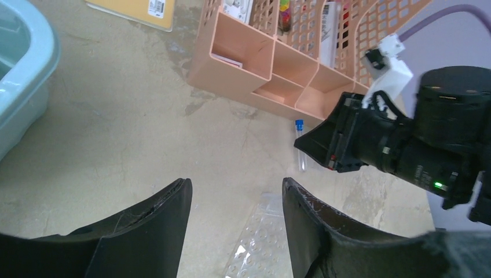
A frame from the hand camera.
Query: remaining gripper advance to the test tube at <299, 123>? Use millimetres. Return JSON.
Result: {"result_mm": 229}
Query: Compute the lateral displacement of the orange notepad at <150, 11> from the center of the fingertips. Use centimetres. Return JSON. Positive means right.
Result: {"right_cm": -12.4}
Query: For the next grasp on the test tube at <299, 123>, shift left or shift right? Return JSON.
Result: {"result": "right"}
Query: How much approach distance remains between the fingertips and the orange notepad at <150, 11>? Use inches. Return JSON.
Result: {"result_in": 10.7}
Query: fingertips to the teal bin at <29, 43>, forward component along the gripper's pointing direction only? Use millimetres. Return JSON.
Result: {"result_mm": 64}
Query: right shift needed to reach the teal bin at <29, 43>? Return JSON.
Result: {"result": false}
